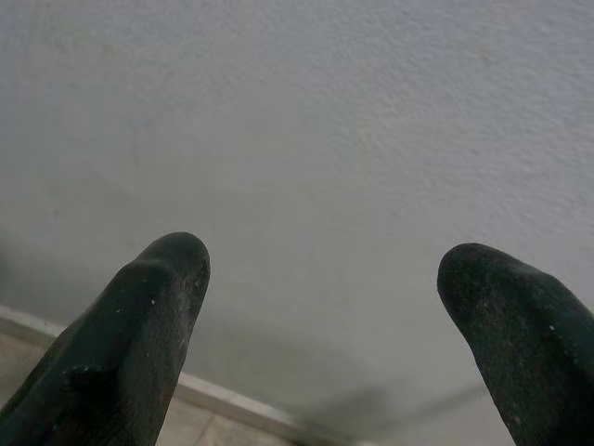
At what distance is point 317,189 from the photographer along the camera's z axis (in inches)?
10.49

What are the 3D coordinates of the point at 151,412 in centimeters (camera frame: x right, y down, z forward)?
(-2.8, 3.5, 6.9)

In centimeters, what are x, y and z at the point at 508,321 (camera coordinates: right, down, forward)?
(4.0, 2.0, 7.3)

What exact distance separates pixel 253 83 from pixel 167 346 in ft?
0.60

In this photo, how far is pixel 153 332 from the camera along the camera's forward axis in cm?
6.6

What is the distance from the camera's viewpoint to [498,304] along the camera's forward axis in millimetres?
77

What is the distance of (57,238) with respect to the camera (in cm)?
40.3

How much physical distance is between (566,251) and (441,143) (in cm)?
12.1

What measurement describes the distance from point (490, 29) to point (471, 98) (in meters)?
0.03

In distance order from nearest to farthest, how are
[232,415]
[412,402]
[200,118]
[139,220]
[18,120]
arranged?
[200,118] → [18,120] → [139,220] → [412,402] → [232,415]

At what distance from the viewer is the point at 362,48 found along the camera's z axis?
196 millimetres

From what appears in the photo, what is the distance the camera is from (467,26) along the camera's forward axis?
178mm

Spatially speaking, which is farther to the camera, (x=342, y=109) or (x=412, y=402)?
(x=412, y=402)

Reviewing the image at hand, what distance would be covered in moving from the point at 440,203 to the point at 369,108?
0.08 meters

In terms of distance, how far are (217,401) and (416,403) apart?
0.34m

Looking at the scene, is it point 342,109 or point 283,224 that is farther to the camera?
point 283,224

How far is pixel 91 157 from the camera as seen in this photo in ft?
0.98

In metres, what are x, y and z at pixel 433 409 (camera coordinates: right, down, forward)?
(0.163, 0.234, 0.463)

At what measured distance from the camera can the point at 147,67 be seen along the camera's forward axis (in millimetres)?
232

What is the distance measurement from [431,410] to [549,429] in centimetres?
46.8

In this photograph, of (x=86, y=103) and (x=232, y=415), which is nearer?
(x=86, y=103)

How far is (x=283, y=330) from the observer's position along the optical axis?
421 millimetres

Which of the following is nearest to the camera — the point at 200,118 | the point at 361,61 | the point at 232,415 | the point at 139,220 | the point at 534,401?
the point at 534,401
